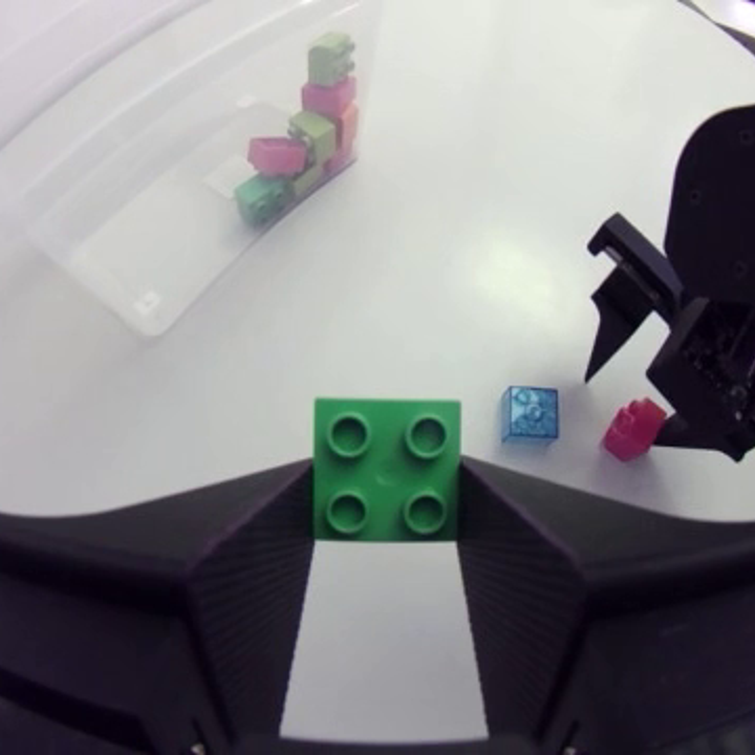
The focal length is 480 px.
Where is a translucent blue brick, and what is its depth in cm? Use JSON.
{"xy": [527, 401], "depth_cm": 27.5}
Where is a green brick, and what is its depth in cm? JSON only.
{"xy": [389, 441], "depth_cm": 10.0}
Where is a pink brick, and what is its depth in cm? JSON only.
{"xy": [275, 154], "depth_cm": 28.4}
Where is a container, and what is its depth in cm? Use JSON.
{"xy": [103, 143], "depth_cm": 15.7}
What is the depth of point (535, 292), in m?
0.330
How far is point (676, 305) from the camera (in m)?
0.211
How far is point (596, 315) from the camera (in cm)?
32.4
